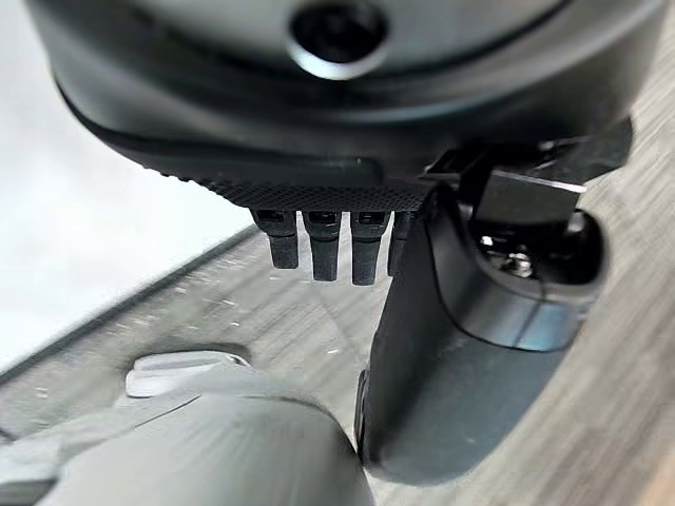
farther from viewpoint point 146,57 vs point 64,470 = point 64,470
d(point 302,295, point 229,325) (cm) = 13.7
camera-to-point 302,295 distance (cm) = 60.6
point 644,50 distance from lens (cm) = 4.2
